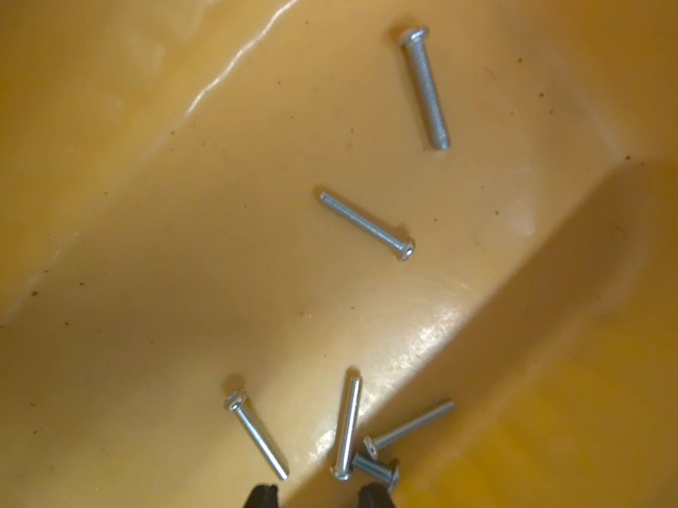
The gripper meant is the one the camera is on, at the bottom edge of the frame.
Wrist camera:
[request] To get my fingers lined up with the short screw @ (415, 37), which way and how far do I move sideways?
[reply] 2.7 centimeters to the right
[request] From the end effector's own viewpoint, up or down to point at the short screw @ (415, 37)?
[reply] up
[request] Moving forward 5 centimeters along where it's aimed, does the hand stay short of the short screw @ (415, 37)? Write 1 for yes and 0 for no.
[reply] 1
